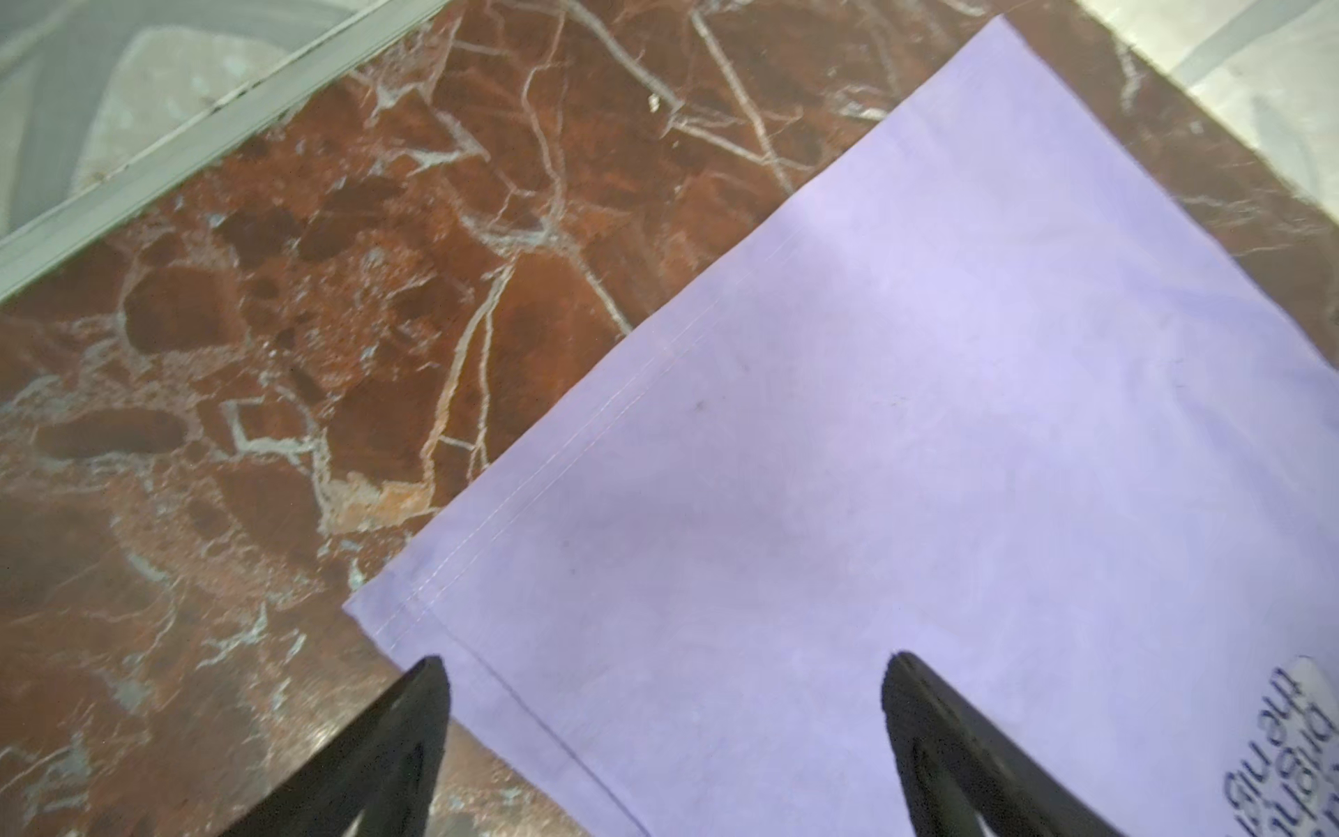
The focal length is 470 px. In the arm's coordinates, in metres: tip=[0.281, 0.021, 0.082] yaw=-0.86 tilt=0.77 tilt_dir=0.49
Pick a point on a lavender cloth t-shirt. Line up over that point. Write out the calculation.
Lavender cloth t-shirt: at (969, 431)
Spot straight below the gripper: (617, 633)
Offset right in the picture ≈ 0.161 m
Offset up in the picture ≈ 0.075 m
Picture right, in the arm's axes = (cos(yaw), sin(yaw)) = (cos(-0.86), sin(-0.86)) = (0.652, -0.758)
Picture up, in the arm's axes = (-sin(yaw), cos(yaw)) = (0.758, 0.652)
Move = offset right * picture right + offset up * picture up = 0.161 * (0.652, -0.758) + 0.075 * (0.758, 0.652) = (0.162, -0.073) m
Goal = tip + move = (0.281, 0.021) + (0.162, -0.073) = (0.443, -0.052) m
Length of the move = sqrt(0.162^2 + (-0.073)^2) = 0.178 m
Lined up to begin with (within 0.02 m)? 0.178 >= 0.02, so no
